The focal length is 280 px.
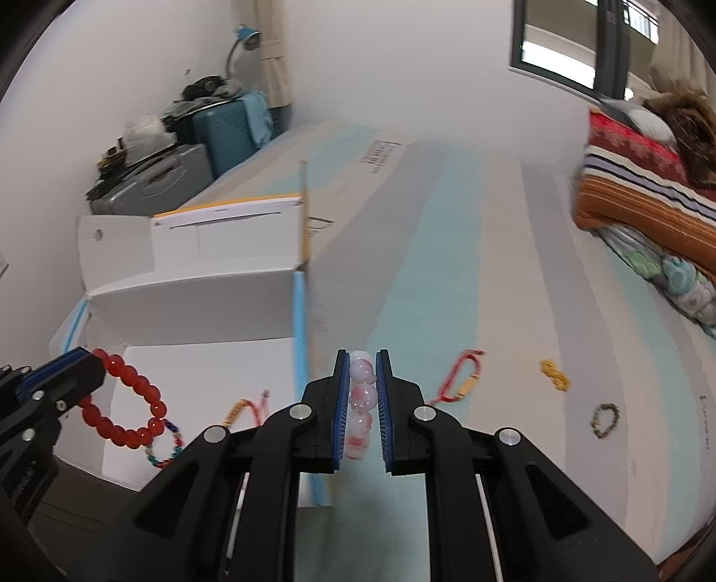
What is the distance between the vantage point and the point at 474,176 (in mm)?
811

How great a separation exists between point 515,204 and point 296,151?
783 millimetres

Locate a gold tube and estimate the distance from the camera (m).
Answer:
(235, 412), 0.282 m

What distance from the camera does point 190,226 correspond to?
17.89 inches

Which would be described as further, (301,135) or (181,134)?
(301,135)

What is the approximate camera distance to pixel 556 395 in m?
0.30

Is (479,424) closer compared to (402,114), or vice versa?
(479,424)

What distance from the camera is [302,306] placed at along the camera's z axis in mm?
258

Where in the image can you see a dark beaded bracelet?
(605,419)

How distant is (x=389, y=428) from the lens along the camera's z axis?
77mm

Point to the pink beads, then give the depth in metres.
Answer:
[361, 403], 0.108 metres

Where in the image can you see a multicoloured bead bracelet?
(168, 448)

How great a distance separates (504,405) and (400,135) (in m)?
1.06

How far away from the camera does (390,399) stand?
89 mm

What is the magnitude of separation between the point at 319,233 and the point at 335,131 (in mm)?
723

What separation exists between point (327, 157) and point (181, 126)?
23.56 inches

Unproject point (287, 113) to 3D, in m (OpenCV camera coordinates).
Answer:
(-0.384, -0.879, 1.112)

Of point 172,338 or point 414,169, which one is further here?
point 414,169

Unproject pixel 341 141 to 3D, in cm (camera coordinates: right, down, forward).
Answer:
(-9.6, -59.0, 96.5)

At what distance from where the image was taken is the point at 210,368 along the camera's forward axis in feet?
1.05

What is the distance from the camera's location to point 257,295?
302 millimetres
